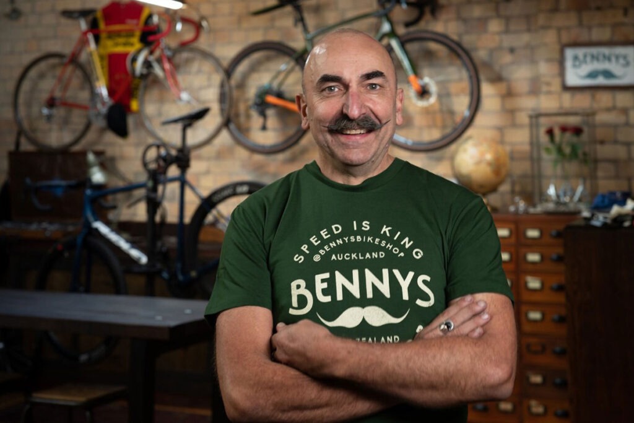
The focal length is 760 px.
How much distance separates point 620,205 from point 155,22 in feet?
11.1

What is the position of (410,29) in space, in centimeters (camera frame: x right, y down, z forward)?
(63, -122, 509)

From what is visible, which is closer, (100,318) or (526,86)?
(100,318)

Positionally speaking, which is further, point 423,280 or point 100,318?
point 100,318

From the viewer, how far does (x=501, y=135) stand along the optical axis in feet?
16.1

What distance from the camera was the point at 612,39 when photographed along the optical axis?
4727 millimetres

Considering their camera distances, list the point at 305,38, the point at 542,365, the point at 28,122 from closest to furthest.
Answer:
the point at 542,365 < the point at 305,38 < the point at 28,122

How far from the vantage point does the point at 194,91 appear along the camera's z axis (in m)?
5.54

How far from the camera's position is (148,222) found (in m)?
4.82

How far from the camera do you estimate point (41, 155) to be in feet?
19.1

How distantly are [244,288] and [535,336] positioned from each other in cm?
292

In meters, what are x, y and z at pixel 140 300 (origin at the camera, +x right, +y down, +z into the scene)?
(-0.79, 0.40, 3.40)

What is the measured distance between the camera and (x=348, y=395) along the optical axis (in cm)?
156

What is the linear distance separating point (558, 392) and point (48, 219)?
3.84 m

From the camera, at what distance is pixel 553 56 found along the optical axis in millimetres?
4824

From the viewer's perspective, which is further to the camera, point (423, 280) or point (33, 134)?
point (33, 134)

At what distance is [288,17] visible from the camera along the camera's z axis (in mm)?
5375

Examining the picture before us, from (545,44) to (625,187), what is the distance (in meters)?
1.03

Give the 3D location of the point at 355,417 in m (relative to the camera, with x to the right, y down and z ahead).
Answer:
(0.08, 0.43, 1.58)

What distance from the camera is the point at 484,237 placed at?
1693mm

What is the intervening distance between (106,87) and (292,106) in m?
1.54

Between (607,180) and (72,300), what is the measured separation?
129 inches

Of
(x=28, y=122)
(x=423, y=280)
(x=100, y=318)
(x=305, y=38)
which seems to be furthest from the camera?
(x=28, y=122)
